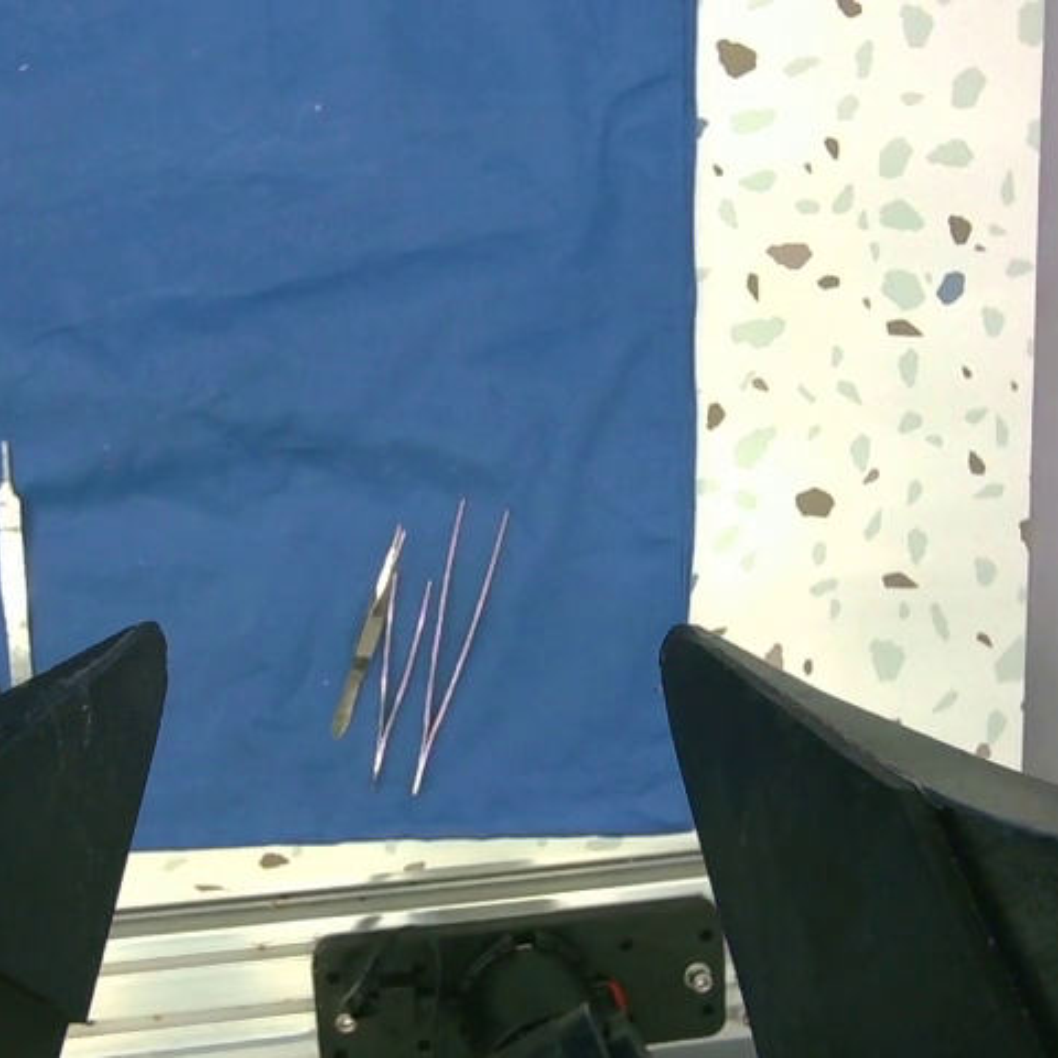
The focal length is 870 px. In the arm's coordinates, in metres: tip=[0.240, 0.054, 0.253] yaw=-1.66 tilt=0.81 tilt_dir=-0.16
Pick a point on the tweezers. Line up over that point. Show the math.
Tweezers: at (375, 611)
Going straight down, the gripper lands at: (377, 545)
Offset right in the image ≈ 0.000 m
Offset up in the image ≈ -0.029 m
Image right, in the arm's axes = (cos(yaw), sin(yaw)) = (cos(-1.66), sin(-1.66)) = (-0.089, -0.996)
Image up, in the arm's axes = (-sin(yaw), cos(yaw)) = (0.996, -0.089)
Move = offset right * image right + offset up * image up = 0.000 * (-0.089, -0.996) + (-0.029) * (0.996, -0.089) = (-0.029, 0.003) m
New position = tip + move = (0.240, 0.054) + (-0.029, 0.003) = (0.211, 0.057) m
Length of the move = sqrt((-0.029)^2 + 0.003^2) = 0.029 m
Lined up to begin with (within 0.02 m)? 0.029 >= 0.02, so no
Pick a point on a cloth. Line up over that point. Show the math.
Cloth: at (283, 276)
Going straight down, the gripper lands at: (377, 545)
Offset right in the image ≈ -0.039 m
Offset up in the image ≈ 0.114 m
Image right, in the arm's axes = (cos(yaw), sin(yaw)) = (cos(-1.66), sin(-1.66)) = (-0.089, -0.996)
Image up, in the arm's axes = (-sin(yaw), cos(yaw)) = (0.996, -0.089)
Move = offset right * image right + offset up * image up = -0.039 * (-0.089, -0.996) + 0.114 * (0.996, -0.089) = (0.117, 0.029) m
New position = tip + move = (0.240, 0.054) + (0.117, 0.029) = (0.357, 0.083) m
Length of the move = sqrt(0.117^2 + 0.029^2) = 0.121 m
Lined up to begin with (within 0.02 m)? 0.121 >= 0.02, so no
